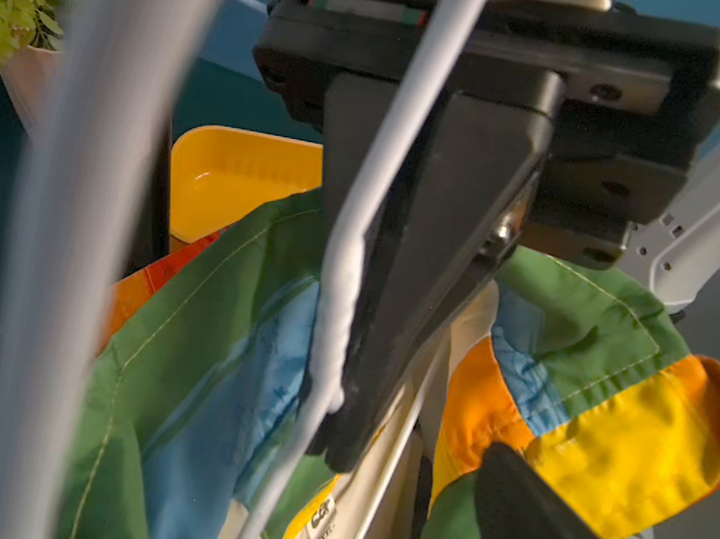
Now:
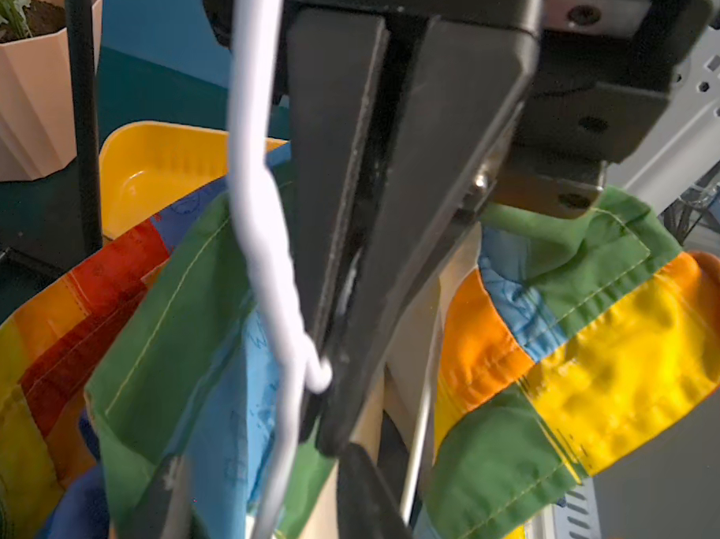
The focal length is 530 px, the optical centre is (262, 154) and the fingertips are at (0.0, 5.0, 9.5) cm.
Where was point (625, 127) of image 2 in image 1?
[646, 195]
